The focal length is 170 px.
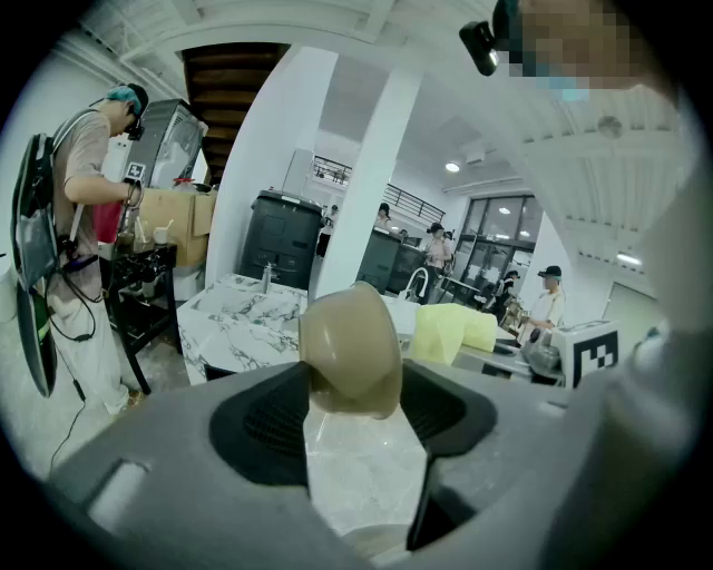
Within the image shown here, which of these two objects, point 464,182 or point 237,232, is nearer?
point 237,232

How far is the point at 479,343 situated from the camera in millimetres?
137

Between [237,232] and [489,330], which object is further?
[237,232]

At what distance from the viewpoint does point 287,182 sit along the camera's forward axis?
2125mm

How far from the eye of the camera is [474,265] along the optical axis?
5787 millimetres

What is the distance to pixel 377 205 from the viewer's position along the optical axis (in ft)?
3.09

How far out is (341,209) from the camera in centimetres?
91.0

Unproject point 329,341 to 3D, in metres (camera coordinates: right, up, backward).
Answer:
(-0.017, -0.039, -0.104)

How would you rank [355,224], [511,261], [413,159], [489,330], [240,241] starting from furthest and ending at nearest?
[413,159] → [511,261] → [240,241] → [355,224] → [489,330]

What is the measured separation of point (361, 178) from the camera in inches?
34.51

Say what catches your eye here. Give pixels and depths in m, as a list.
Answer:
- bowl (349,347): 0.102 m

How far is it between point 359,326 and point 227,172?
139.8 cm

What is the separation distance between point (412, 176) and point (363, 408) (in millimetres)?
7538

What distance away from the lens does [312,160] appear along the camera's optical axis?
220.2 centimetres

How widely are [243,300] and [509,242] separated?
7007 mm

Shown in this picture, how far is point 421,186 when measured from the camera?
607.5 centimetres

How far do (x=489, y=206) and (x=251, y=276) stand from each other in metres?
7.96

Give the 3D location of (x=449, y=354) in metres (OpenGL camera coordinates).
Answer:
(0.085, -0.068, -0.134)
